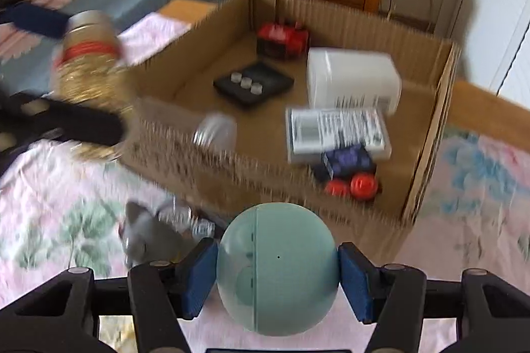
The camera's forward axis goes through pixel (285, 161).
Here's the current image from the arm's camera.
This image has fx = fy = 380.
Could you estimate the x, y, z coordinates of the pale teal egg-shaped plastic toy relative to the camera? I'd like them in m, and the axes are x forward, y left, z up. (0.129, 0.001, -0.038)
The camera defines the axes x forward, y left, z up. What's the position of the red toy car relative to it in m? (0.392, -0.006, 0.134)
